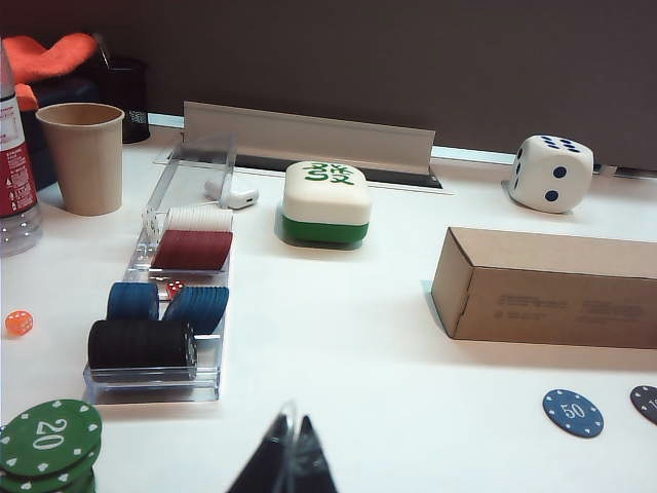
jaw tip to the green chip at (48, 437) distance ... 14.9 centimetres
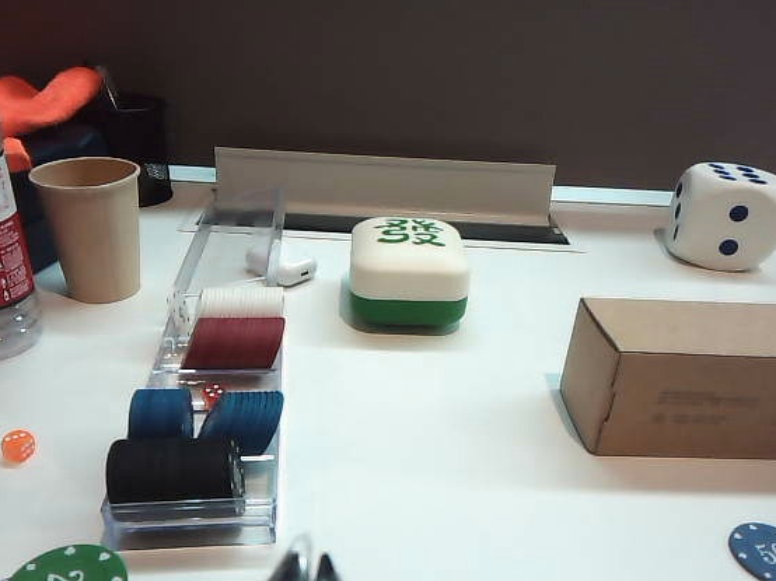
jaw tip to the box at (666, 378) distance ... 28.8 centimetres
